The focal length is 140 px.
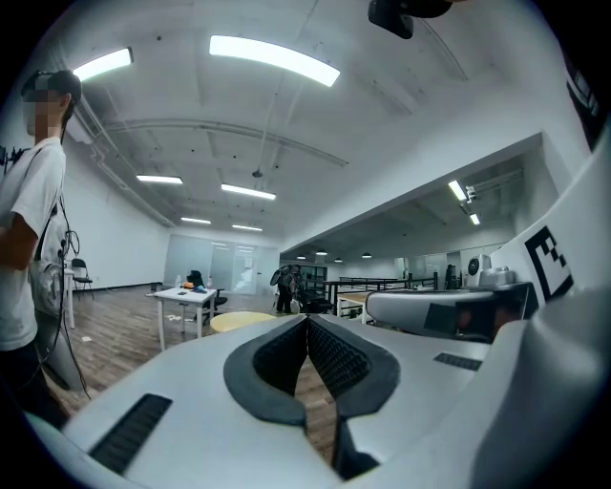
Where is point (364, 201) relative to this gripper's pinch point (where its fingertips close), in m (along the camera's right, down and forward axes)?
(0.962, -0.746, 2.164)

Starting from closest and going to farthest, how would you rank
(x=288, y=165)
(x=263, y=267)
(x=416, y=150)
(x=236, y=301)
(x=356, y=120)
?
1. (x=416, y=150)
2. (x=356, y=120)
3. (x=288, y=165)
4. (x=236, y=301)
5. (x=263, y=267)

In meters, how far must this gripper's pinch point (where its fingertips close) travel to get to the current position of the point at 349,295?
3.173

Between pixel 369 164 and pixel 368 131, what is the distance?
0.652 metres

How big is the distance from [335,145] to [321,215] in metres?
1.681

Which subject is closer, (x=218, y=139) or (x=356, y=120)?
(x=356, y=120)

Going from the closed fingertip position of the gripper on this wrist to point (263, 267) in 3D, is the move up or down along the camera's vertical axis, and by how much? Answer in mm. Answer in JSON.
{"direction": "down", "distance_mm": 1151}

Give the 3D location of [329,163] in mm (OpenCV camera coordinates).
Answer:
(567, -1922, 3201)

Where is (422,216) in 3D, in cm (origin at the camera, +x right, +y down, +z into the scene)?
(461.6, -107.1, 477.9)

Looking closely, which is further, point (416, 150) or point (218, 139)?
point (218, 139)

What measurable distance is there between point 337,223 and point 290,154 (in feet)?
6.310

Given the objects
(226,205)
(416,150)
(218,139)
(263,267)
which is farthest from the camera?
(263,267)

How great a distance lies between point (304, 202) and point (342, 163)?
7.272 feet

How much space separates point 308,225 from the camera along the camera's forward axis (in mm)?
4270

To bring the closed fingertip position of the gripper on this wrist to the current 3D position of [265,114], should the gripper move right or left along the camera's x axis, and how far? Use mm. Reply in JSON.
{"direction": "left", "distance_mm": 660}

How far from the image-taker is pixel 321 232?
353.6cm

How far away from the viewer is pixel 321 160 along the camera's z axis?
10.302ft

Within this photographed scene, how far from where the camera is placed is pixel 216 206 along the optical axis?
18.877ft

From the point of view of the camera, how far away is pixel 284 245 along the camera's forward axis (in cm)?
651.8

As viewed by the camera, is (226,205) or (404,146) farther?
(226,205)

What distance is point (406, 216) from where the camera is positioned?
16.223 feet

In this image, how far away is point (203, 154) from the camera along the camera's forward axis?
2759 millimetres

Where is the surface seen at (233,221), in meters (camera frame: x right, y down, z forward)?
(-3.548, -1.077, 6.532)

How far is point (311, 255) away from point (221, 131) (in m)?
6.079

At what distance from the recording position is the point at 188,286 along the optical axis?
184.0cm

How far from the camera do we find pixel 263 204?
5.589 m

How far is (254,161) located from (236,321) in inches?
138.34
